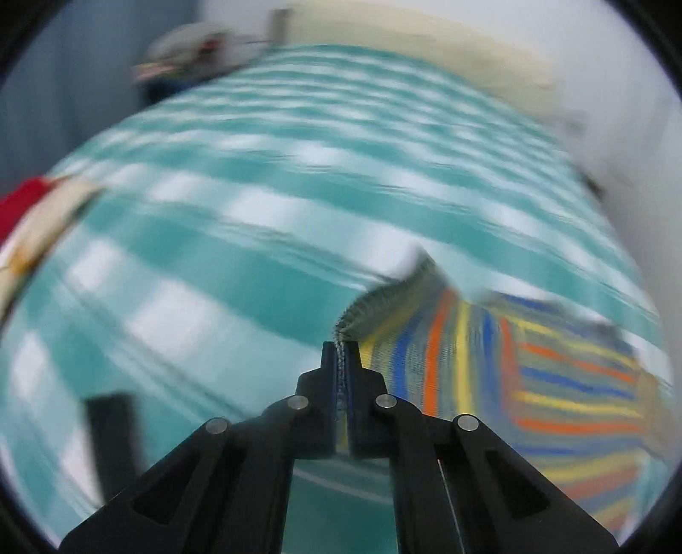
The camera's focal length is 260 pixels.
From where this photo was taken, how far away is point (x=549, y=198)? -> 467 mm
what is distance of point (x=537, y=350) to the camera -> 217 mm
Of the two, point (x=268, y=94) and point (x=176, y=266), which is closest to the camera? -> point (x=176, y=266)
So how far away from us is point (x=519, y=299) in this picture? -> 257 mm
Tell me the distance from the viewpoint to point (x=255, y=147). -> 406 mm
